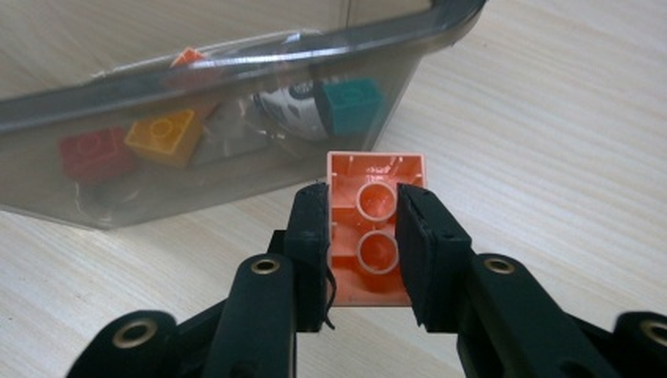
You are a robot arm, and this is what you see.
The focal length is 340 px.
Which is further off, the orange brick at (x=376, y=229) or the spot at pixel (x=187, y=38)? Answer in JSON.
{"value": "spot at pixel (x=187, y=38)"}
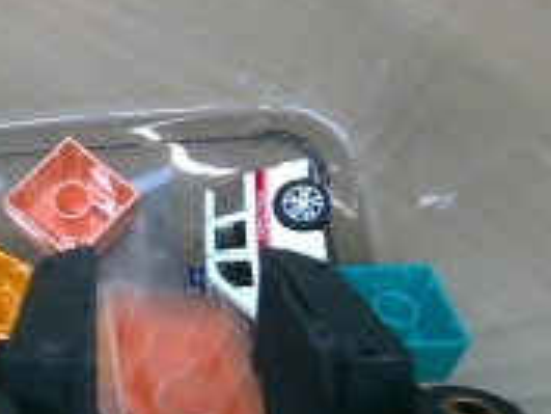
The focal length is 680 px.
Which is further off, the spot at pixel (x=493, y=79) or the spot at pixel (x=29, y=250)? Answer in JSON.
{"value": "spot at pixel (x=493, y=79)"}
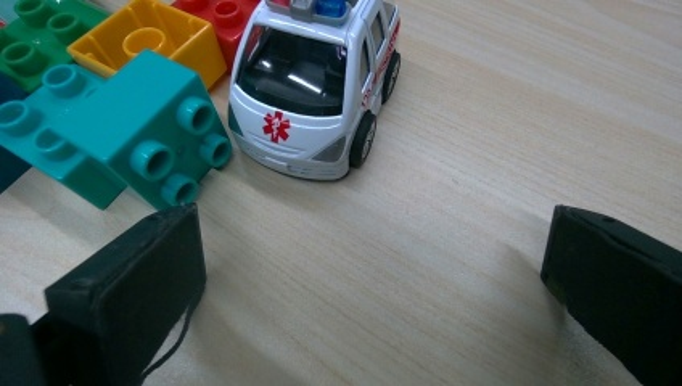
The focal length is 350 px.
Which is further off, the teal brick at (x=119, y=132) or the spot at pixel (x=573, y=134)? Answer in JSON.
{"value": "spot at pixel (x=573, y=134)"}
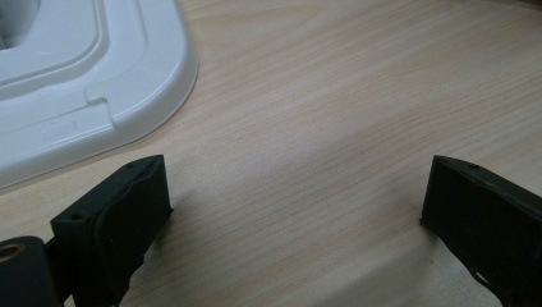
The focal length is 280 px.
Which is further off, the spot at pixel (x=338, y=242) or the white lid at (x=77, y=82)? Answer in JSON.
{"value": "white lid at (x=77, y=82)"}
